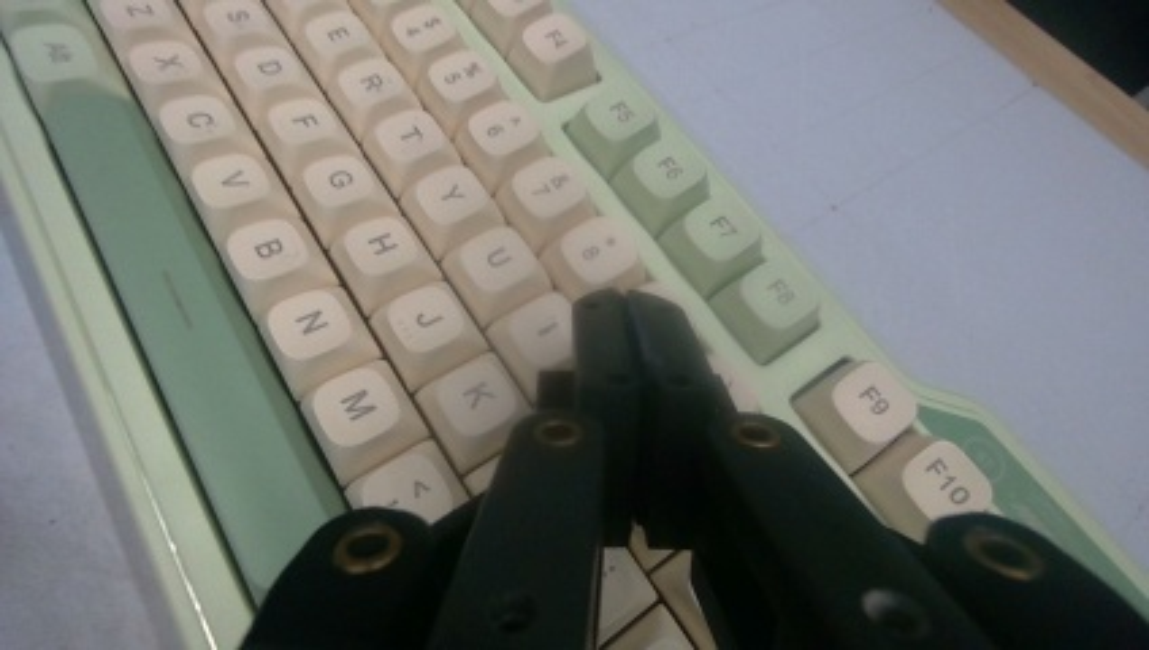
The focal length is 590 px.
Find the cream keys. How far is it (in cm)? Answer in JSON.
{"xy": [462, 272], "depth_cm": 12.0}
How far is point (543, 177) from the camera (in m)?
0.131
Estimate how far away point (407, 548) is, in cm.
5.8
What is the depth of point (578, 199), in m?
0.129
